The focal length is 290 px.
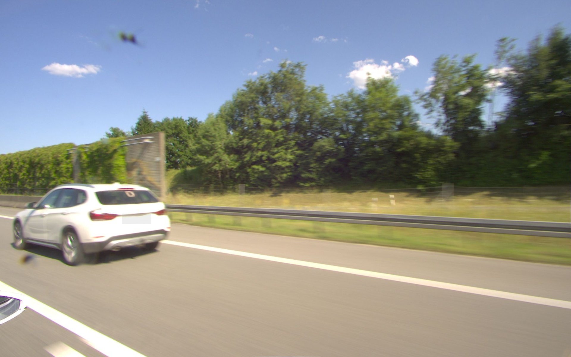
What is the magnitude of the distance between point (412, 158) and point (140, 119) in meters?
56.3

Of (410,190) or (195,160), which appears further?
(195,160)

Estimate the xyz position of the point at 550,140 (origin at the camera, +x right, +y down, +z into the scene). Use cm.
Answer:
(2193, -344, 2417)

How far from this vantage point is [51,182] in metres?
23.7

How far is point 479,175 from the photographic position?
2727 centimetres

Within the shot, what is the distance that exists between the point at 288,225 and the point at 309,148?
99.6 feet

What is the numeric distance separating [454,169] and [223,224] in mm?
25977

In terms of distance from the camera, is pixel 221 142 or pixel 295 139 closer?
pixel 295 139

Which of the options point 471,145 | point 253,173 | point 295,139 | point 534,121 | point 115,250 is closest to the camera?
point 115,250

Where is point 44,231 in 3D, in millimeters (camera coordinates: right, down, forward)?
(-5120, 969, 6198)

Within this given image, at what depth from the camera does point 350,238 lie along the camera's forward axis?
26.5 feet

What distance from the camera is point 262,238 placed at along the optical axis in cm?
848

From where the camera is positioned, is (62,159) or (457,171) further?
(457,171)

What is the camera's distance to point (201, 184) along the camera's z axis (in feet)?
167

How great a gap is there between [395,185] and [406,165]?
2.47m

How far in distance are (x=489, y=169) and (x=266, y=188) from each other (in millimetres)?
26313

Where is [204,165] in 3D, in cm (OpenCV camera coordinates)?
(-1245, -275, 4439)

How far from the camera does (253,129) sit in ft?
135

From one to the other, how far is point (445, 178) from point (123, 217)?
1190 inches

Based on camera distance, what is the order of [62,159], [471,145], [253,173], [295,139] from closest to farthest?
[62,159] < [471,145] < [295,139] < [253,173]

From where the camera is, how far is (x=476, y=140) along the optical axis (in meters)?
29.5

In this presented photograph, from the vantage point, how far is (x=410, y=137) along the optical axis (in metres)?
29.7

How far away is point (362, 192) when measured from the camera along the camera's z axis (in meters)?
33.3
